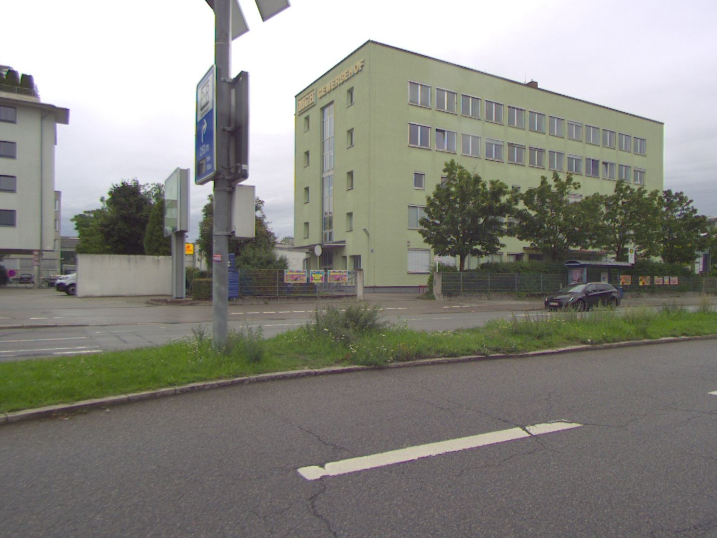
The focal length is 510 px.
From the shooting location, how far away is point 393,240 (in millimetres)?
41032

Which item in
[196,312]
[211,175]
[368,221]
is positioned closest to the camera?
[211,175]

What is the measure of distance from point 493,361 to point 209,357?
456 cm

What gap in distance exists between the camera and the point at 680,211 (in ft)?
146

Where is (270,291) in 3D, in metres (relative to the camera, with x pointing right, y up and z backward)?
(-4.38, -1.06, -25.49)

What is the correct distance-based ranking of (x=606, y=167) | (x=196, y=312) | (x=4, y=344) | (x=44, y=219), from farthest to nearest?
(x=606, y=167) → (x=44, y=219) → (x=196, y=312) → (x=4, y=344)

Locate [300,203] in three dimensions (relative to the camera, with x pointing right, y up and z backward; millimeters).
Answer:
(-5741, 6176, -50391)

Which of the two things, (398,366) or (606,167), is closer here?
(398,366)

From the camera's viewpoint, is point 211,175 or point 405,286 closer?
point 211,175

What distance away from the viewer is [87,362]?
6.44 m

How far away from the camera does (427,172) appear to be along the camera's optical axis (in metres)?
42.8

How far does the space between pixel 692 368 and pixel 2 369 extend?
9.77 meters

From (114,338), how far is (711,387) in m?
11.6

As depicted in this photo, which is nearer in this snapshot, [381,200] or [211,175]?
[211,175]

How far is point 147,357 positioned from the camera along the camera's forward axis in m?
7.00

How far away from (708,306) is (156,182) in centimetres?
4452

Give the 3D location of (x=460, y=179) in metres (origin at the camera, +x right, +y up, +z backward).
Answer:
(6.38, 5.43, -32.23)

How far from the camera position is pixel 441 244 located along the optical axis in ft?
106

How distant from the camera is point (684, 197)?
4676cm

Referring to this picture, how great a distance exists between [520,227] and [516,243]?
9219mm

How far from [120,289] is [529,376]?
28.3 m

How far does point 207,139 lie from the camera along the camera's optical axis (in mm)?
7018

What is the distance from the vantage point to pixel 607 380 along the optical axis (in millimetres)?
7059
